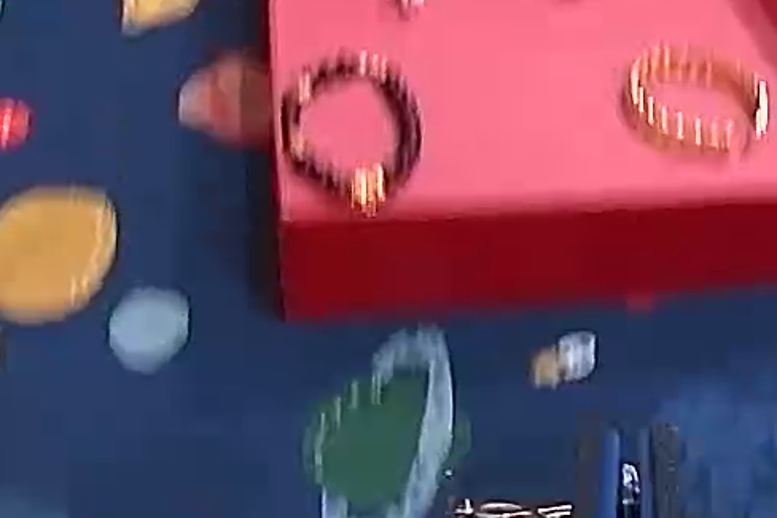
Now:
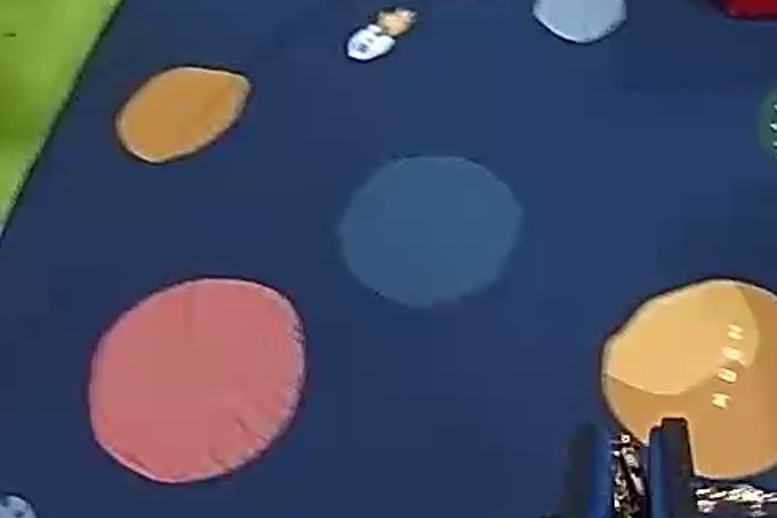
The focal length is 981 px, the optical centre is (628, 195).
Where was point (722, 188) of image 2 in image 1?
[256, 517]
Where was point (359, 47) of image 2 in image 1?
out of view
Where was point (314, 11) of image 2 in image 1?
out of view
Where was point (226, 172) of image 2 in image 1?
out of view
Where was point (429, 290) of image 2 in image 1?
out of view
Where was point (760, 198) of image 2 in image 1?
out of view
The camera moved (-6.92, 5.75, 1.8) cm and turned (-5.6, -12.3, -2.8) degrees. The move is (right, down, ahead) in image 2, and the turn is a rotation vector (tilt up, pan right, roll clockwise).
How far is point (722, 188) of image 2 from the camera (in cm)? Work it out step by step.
Same point in image 1: (256, 517)
Lens distortion: too large to triangulate
Depth ~ 23.4 cm
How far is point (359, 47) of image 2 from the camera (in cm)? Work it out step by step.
Same point in image 1: out of view, so can't triangulate
Depth ~ 25.0 cm
